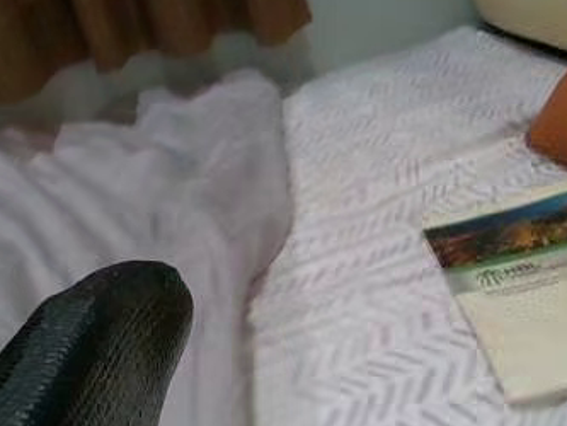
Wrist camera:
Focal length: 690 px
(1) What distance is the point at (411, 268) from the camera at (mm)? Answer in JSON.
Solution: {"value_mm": 662}
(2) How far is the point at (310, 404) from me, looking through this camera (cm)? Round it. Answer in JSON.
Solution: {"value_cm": 53}
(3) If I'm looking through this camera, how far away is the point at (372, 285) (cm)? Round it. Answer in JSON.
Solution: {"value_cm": 65}
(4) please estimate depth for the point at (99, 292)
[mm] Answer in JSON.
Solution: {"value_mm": 86}
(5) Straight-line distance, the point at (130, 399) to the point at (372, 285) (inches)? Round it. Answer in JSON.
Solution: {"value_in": 23}
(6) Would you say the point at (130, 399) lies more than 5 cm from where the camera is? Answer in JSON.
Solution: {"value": true}
